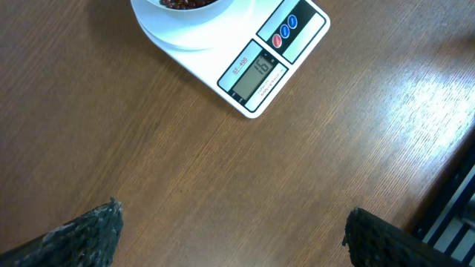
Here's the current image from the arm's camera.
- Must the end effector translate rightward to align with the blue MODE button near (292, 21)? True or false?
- True
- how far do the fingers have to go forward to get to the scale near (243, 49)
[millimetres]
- Roughly 221 mm
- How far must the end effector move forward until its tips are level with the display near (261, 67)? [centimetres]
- Roughly 21.5 cm
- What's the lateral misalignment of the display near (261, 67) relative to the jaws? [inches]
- 1.1 in right
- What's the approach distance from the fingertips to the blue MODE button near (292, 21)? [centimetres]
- Roughly 23.8 cm
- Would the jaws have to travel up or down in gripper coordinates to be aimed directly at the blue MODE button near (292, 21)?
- Up
